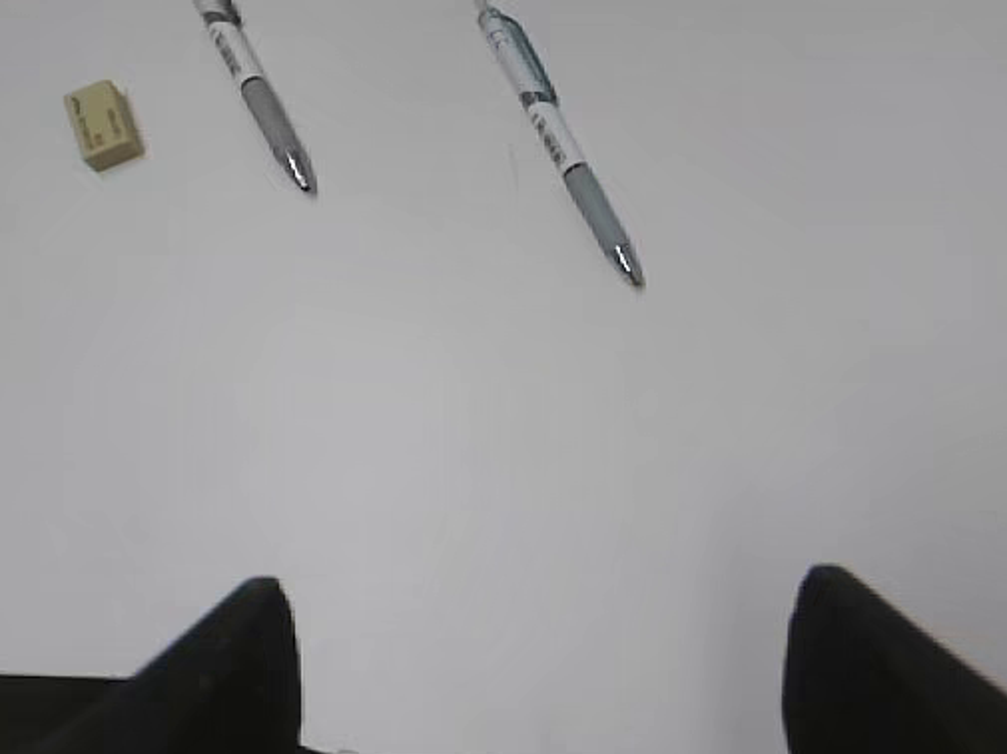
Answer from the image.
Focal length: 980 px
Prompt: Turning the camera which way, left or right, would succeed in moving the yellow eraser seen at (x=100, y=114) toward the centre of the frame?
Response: Left

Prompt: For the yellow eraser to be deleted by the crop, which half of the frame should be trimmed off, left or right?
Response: Left

